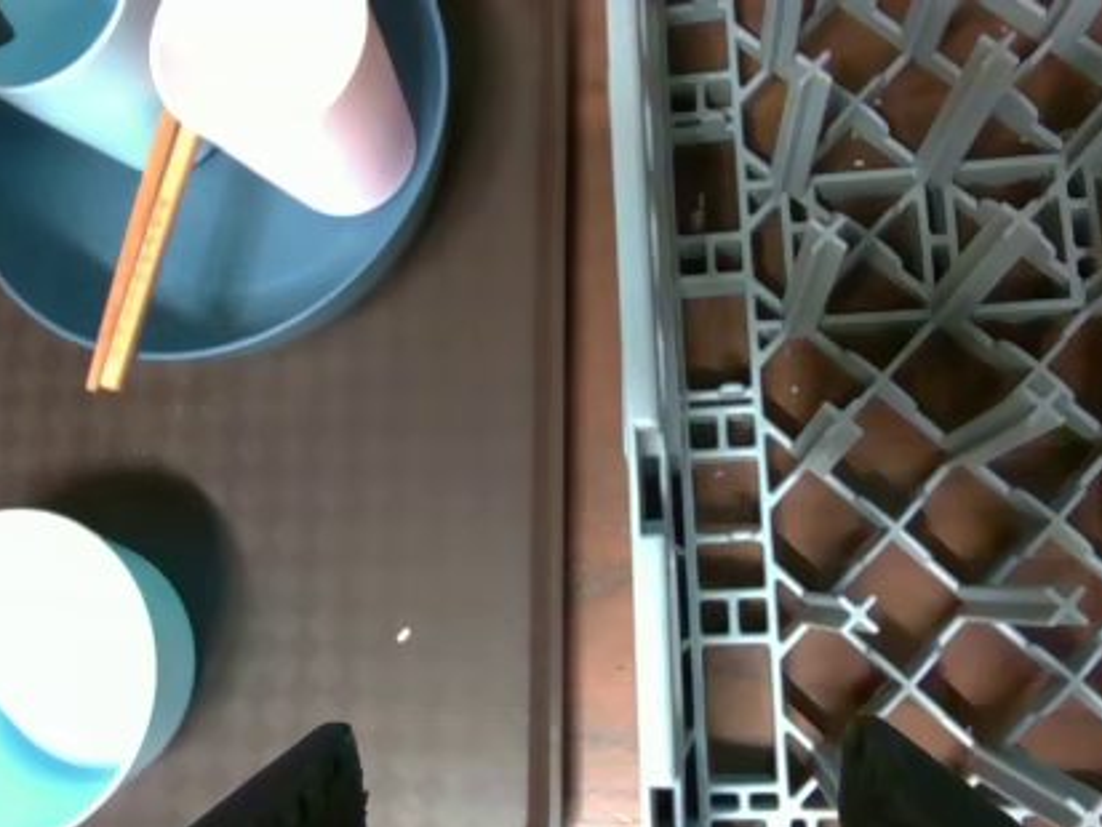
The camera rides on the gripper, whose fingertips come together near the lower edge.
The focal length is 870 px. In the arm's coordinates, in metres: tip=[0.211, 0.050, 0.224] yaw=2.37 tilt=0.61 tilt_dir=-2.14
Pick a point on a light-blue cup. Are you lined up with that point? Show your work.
Light-blue cup: at (22, 676)
Going straight down, the gripper lands at: (653, 696)
Offset right in the picture: about -0.264 m
Offset up in the picture: about -0.006 m (as if seen from straight overhead; perspective puts the point's pixel above the landing spot)
Picture right, in the arm's axes = (cos(yaw), sin(yaw)) = (cos(2.37), sin(2.37)) = (-0.717, 0.697)
Picture up, in the arm's axes = (-sin(yaw), cos(yaw)) = (-0.697, -0.717)
Move = offset right * picture right + offset up * picture up = -0.264 * (-0.717, 0.697) + (-0.006) * (-0.697, -0.717) = (0.193, -0.180) m
Target = tip + move = (0.211, 0.050) + (0.193, -0.180) = (0.404, -0.130) m
Length of the move = sqrt(0.193^2 + (-0.180)^2) = 0.264 m
Lined up (within 0.02 m)? 0.264 >= 0.02, so no
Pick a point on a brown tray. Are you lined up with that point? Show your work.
Brown tray: at (342, 457)
Going straight down, the gripper lands at: (653, 696)
Offset right in the picture: about -0.131 m
Offset up in the picture: about 0.085 m
Picture right, in the arm's axes = (cos(yaw), sin(yaw)) = (cos(2.37), sin(2.37)) = (-0.717, 0.697)
Picture up, in the arm's axes = (-sin(yaw), cos(yaw)) = (-0.697, -0.717)
Move = offset right * picture right + offset up * picture up = -0.131 * (-0.717, 0.697) + 0.085 * (-0.697, -0.717) = (0.035, -0.152) m
Target = tip + move = (0.211, 0.050) + (0.035, -0.152) = (0.246, -0.102) m
Length of the move = sqrt(0.035^2 + (-0.152)^2) = 0.156 m
Lined up (within 0.02 m)? 0.156 >= 0.02, so no
